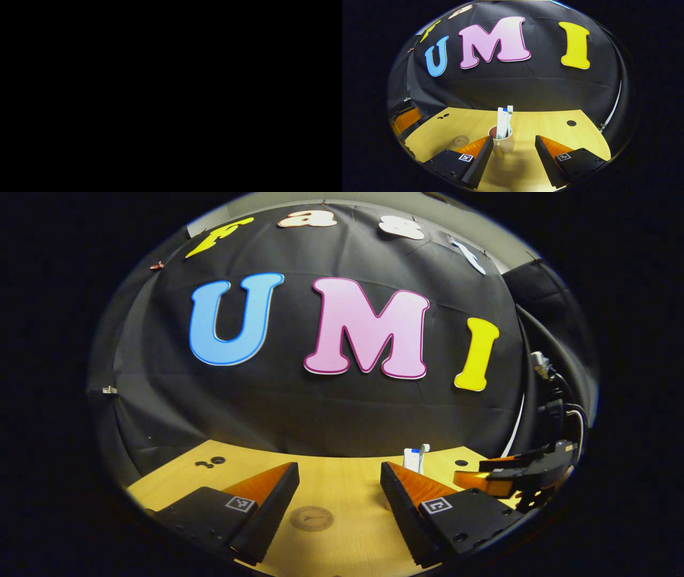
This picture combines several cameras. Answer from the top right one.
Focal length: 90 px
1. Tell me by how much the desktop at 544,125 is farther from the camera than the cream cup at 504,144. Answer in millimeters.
Approximately 162 mm
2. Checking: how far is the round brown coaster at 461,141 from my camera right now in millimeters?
Approximately 293 mm
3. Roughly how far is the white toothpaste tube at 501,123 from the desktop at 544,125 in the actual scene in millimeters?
Approximately 233 mm
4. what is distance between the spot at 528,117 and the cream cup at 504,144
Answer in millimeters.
Approximately 280 mm
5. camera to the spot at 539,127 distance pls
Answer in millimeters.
Approximately 376 mm
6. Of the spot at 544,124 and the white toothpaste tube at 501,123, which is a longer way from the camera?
The spot at 544,124
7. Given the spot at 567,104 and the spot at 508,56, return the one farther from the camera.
The spot at 567,104
